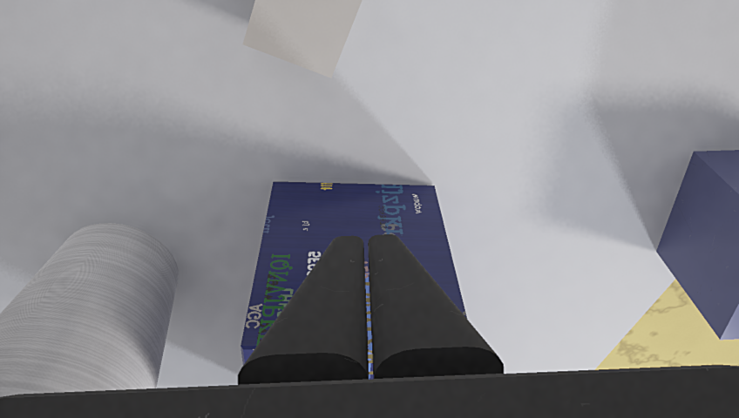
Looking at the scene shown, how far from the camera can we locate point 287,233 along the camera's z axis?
0.21 m

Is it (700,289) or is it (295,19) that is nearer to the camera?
(295,19)

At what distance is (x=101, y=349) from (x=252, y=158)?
9.2 centimetres

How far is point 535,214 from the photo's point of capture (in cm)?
25.4

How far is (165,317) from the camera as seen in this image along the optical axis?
9.25 inches

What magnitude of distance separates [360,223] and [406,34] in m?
0.07

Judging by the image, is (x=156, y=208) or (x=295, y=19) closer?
(x=295, y=19)

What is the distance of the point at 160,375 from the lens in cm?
31.0

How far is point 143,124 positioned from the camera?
220 millimetres

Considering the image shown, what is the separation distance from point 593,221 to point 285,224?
14.5 centimetres

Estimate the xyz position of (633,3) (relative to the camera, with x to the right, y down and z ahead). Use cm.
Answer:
(9.6, -7.5, 20.0)

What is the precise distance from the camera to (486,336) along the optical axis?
30.1 cm

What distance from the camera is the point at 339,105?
0.22 m

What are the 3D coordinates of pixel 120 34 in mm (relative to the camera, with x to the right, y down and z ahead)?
(-90, -64, 199)

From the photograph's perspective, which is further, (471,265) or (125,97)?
(471,265)

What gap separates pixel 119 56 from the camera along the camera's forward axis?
204 mm

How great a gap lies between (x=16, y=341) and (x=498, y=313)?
0.707 feet
